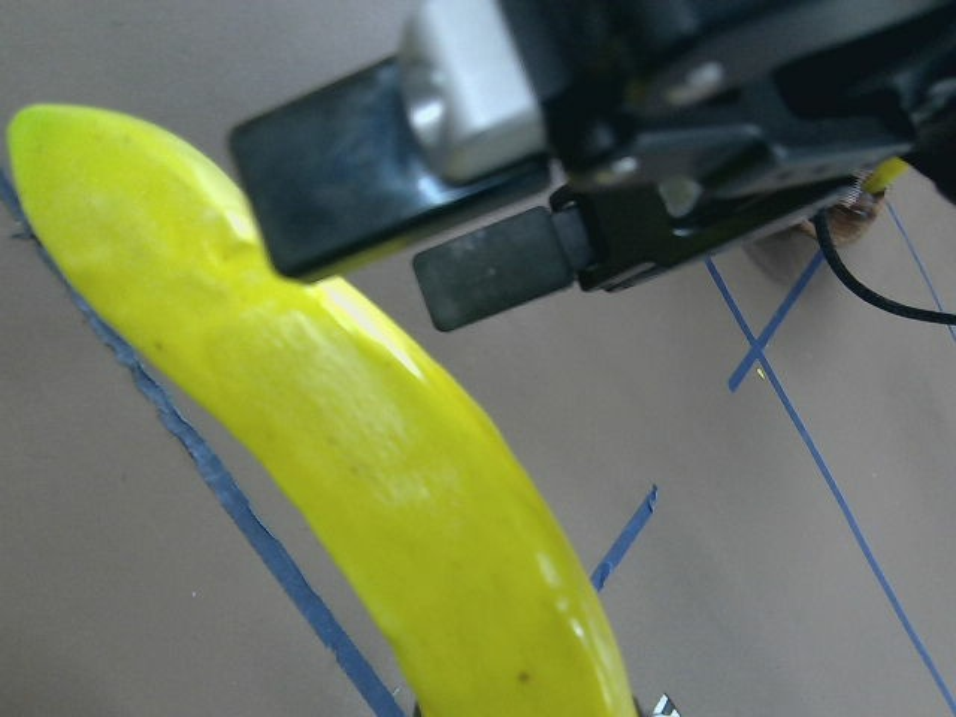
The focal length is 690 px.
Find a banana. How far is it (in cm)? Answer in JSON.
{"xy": [375, 450], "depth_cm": 12.5}
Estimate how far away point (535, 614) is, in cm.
12.4
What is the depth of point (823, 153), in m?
0.110
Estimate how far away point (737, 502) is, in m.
0.485
